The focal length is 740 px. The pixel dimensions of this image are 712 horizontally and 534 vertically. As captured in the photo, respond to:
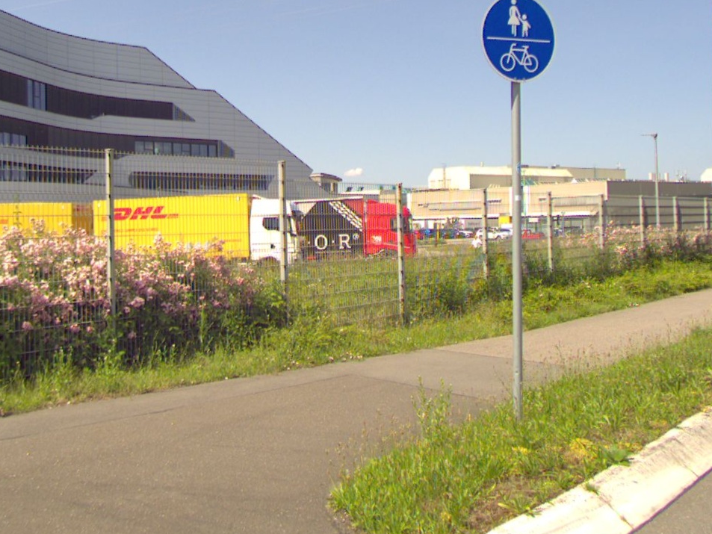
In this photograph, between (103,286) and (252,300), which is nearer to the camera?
(103,286)

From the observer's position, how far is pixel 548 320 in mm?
12019

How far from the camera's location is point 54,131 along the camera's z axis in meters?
71.1

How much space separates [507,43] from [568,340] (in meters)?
5.36

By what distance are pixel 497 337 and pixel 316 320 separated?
7.88ft

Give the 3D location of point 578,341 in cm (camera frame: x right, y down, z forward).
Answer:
(265, 85, 975)

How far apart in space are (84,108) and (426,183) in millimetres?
71701

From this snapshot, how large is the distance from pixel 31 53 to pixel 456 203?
70.6 m

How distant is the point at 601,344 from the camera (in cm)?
945

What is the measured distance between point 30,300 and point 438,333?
5.33 meters

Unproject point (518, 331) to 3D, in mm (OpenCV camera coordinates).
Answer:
(2175, 840, 10861)

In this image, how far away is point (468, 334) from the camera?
1038 cm

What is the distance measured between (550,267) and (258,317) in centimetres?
817

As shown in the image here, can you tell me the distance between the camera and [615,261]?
1716 cm

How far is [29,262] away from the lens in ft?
22.4

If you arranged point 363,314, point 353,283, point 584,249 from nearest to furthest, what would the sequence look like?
1. point 363,314
2. point 353,283
3. point 584,249

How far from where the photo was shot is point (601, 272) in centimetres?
1664

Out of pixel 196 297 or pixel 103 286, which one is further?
pixel 196 297

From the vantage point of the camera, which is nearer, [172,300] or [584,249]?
[172,300]

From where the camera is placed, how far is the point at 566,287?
1487 cm

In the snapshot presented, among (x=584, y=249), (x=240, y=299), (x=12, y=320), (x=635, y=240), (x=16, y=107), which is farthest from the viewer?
(x=16, y=107)

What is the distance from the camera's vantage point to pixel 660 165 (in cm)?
3326

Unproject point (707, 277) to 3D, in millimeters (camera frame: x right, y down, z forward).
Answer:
(7447, 155, 17619)
